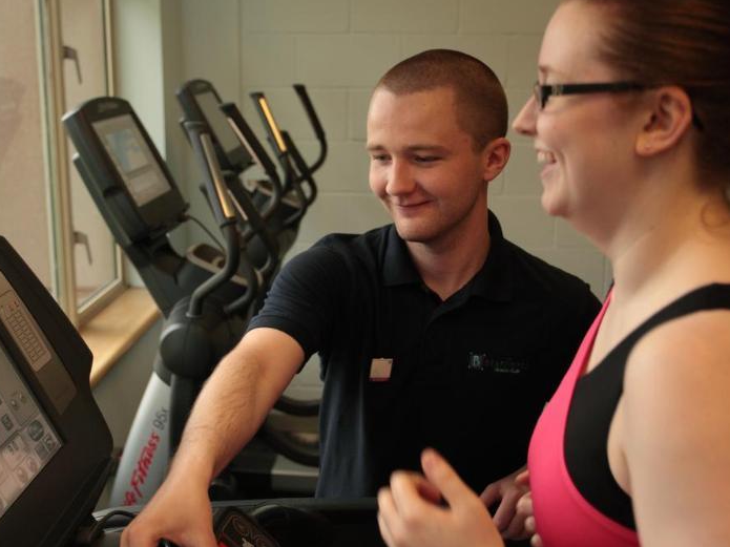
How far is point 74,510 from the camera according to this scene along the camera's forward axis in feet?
2.67

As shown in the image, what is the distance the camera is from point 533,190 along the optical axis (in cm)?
361

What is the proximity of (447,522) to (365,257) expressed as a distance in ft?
2.49

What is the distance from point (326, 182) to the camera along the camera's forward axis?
3.66 meters

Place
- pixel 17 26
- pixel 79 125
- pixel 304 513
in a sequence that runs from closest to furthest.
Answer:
pixel 304 513, pixel 79 125, pixel 17 26

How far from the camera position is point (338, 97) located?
3.58m

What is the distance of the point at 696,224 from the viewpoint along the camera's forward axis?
789 mm

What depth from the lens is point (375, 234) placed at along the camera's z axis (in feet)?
5.20

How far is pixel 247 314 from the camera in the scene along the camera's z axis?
6.99ft

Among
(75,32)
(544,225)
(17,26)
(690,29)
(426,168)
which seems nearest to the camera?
(690,29)

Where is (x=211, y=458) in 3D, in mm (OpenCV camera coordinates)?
(-189, 228, 1062)

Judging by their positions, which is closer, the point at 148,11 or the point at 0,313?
the point at 0,313

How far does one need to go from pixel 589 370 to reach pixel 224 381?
548 millimetres

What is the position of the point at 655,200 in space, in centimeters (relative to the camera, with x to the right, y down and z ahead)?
(27, -7, 80)

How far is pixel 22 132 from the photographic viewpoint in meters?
2.58

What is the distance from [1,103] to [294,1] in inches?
56.7

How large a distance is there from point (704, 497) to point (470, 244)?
35.3 inches

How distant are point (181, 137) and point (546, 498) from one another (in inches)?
114

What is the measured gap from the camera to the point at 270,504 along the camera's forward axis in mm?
1069

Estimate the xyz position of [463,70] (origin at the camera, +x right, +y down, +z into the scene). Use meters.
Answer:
(0.17, -0.35, 1.50)

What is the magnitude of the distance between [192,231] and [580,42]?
3.02 m

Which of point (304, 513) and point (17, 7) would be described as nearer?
point (304, 513)
